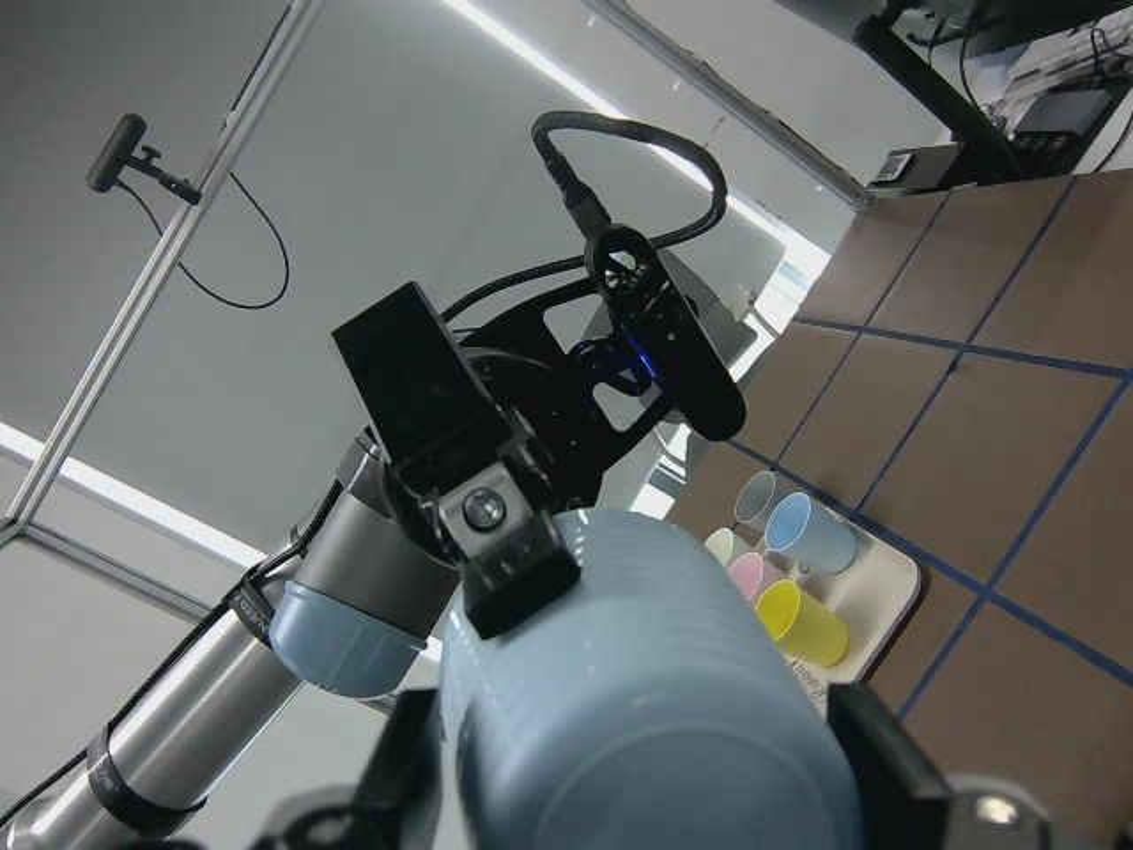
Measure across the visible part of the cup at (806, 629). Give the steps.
Physical size ~ 10.4 cm
Edge pixels: (762, 595), (841, 657)
Size in pixels = sqrt((841 - 762)**2 + (657 - 595)**2) = 100 px
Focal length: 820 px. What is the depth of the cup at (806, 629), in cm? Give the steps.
Depth = focal length * physical size / size in pixels = 820 * 10.4 / 100 = 85.3 cm
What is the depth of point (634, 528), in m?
0.172
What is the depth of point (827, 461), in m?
1.113
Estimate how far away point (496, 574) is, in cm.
14.2
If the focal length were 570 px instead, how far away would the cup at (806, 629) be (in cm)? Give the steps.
Depth = focal length * physical size / size in pixels = 570 * 10.4 / 100 = 59.3 cm
